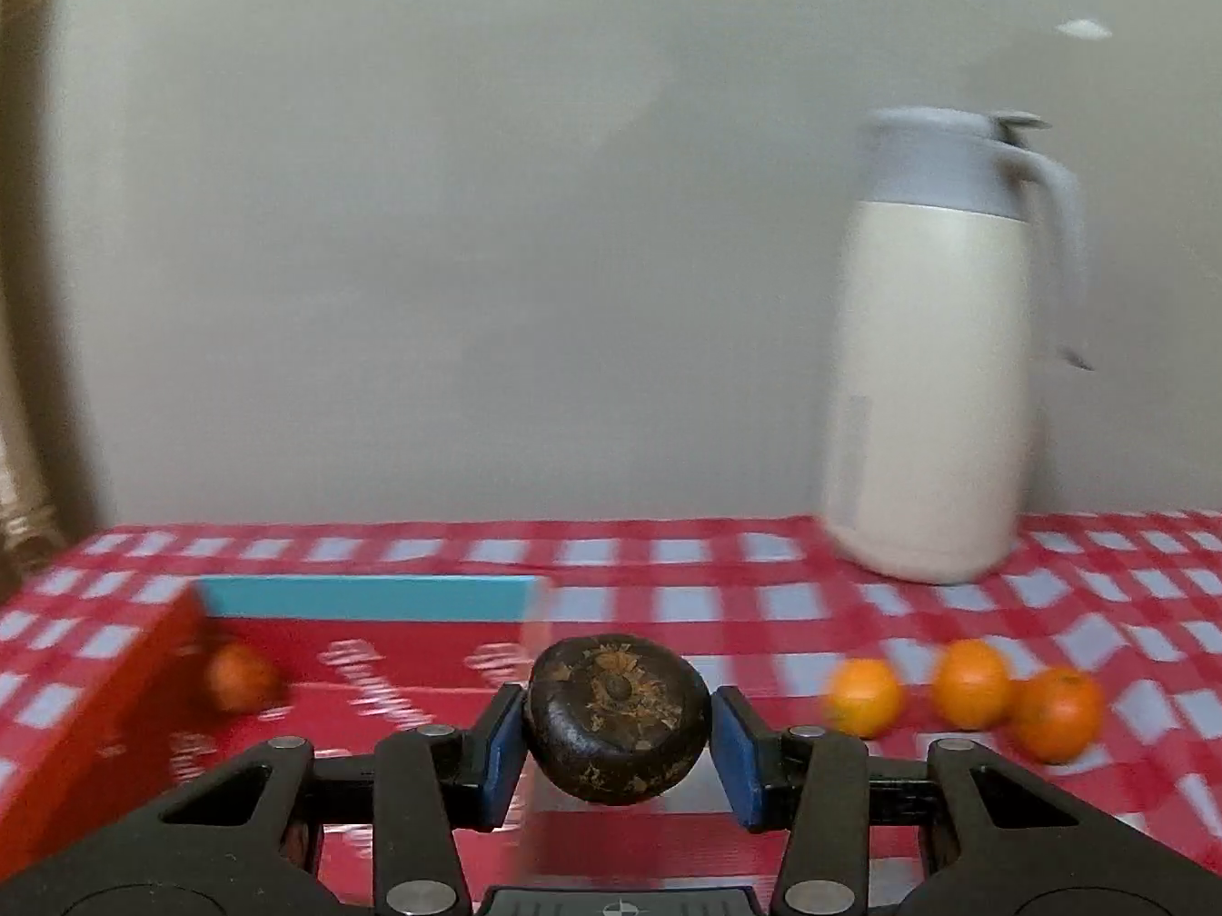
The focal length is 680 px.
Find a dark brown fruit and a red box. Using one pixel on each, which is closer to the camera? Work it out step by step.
Dark brown fruit: pixel (616, 713), depth ≈ 12.6 cm
Red box: pixel (127, 737), depth ≈ 20.5 cm
Comparison: 12.6 < 20.5
Closer: dark brown fruit
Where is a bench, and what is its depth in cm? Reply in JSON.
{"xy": [1167, 638], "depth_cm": 29.2}
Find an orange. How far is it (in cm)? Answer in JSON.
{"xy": [238, 677], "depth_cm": 26.1}
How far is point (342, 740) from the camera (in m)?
0.257
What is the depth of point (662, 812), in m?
0.231
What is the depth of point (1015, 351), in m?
0.302
